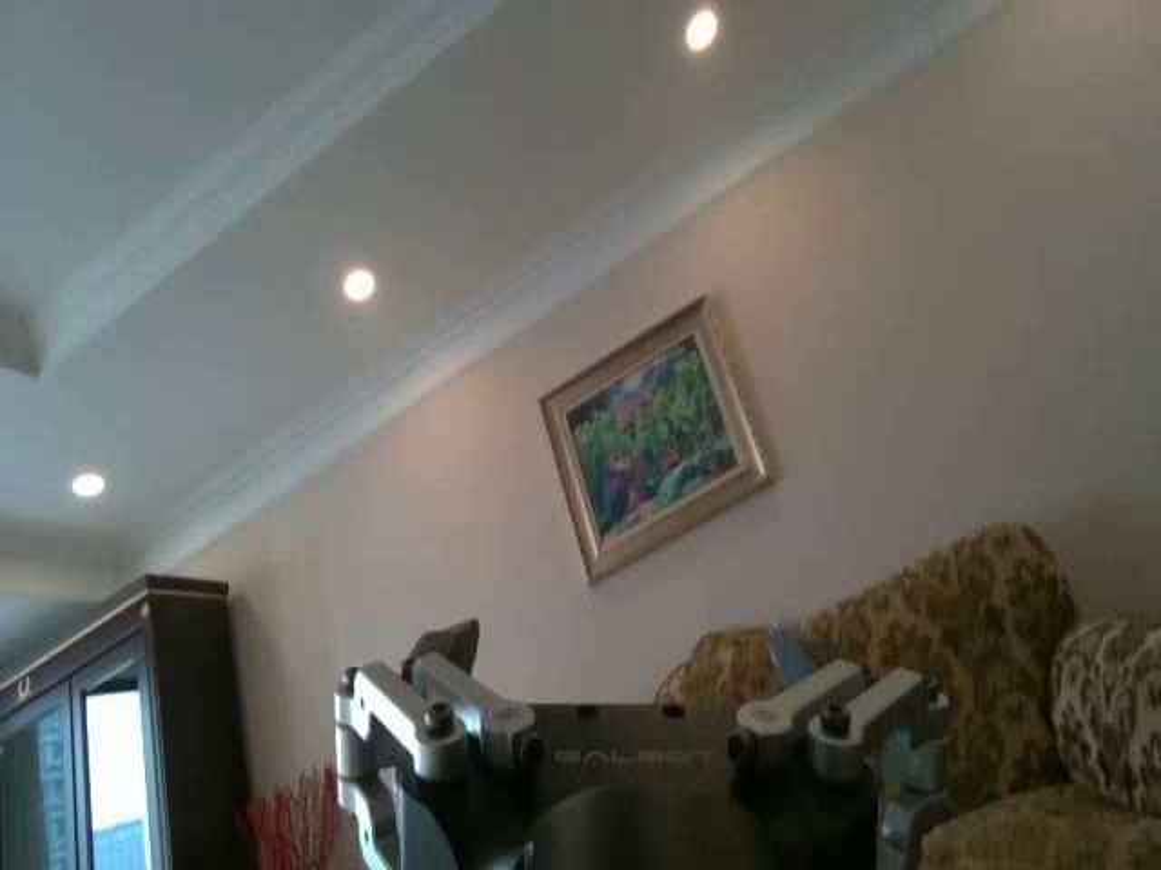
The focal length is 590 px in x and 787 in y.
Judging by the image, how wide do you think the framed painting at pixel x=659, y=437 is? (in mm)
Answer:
My estimate is 779mm.
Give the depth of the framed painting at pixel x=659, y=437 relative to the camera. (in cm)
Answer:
243.6cm or so.
